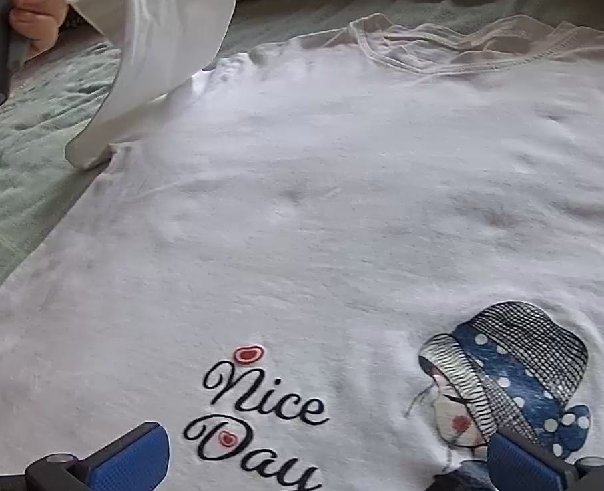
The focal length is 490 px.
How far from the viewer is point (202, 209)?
0.985 ft

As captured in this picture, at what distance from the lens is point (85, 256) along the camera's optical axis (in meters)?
0.32

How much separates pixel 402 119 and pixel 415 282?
0.407 feet

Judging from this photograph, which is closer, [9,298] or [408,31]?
[9,298]

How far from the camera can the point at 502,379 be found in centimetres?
16.3

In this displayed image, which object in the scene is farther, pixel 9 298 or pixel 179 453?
pixel 9 298

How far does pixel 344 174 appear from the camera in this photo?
0.27 m

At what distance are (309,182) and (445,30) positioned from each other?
20.3cm

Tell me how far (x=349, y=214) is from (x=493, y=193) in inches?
2.86

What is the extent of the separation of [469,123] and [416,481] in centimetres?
19.7

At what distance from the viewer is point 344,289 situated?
21.9 centimetres

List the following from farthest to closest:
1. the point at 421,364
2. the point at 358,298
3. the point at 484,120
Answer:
the point at 484,120 → the point at 358,298 → the point at 421,364

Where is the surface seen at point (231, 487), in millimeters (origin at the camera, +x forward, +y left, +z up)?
(174, 28, -92)

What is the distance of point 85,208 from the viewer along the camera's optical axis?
365mm

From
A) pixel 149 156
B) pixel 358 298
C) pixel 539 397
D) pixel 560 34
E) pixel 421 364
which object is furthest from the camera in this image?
pixel 149 156

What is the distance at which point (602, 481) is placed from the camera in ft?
0.23

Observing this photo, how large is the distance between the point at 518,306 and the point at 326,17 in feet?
1.37

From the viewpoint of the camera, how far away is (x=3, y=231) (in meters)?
0.41

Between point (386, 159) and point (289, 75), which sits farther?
point (289, 75)

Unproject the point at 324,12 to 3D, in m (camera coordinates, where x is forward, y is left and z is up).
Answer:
(0.511, -0.021, 0.261)

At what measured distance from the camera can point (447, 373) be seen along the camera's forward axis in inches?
6.81

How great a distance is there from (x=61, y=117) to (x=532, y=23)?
54.7 centimetres

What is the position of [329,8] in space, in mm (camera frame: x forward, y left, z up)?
(513, -27, 267)
